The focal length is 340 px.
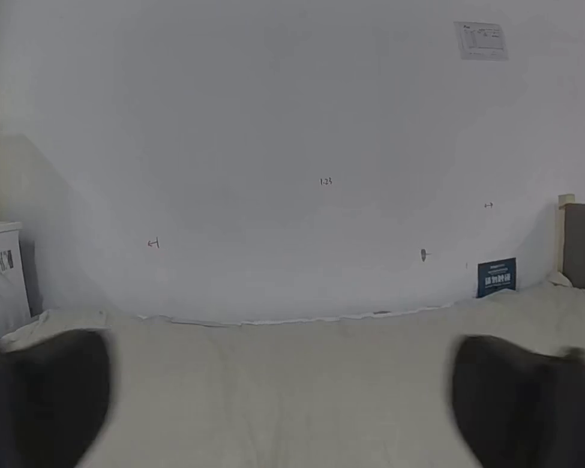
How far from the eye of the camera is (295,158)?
1.145 m

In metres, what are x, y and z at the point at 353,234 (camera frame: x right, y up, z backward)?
(0.211, -0.006, -1.176)

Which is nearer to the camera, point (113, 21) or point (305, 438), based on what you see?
point (305, 438)

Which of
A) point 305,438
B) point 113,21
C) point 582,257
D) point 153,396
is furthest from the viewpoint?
point 113,21

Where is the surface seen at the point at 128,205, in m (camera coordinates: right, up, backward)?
(-0.620, 0.091, -1.195)

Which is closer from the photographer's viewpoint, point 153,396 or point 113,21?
point 153,396

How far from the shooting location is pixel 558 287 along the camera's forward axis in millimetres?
1016

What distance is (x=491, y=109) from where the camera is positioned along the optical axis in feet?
3.588

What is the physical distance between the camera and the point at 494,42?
1050mm

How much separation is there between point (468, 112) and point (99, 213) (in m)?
1.465

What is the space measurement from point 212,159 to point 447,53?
3.156ft

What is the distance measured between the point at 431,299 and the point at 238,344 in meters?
0.709

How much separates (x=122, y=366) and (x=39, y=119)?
3.695 feet

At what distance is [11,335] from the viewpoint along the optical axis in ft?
2.696

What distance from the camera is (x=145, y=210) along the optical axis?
1195mm

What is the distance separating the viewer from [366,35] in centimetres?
106.9

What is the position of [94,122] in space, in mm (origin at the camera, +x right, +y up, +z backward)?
(-788, 414, -1153)

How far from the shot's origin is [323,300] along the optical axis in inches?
47.60

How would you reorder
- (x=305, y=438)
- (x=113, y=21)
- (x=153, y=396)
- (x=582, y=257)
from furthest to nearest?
(x=113, y=21)
(x=582, y=257)
(x=153, y=396)
(x=305, y=438)

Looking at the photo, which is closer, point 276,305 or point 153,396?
point 153,396

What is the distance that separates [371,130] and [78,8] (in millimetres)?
1371

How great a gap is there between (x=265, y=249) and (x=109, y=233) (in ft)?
2.030

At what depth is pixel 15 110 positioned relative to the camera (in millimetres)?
1162
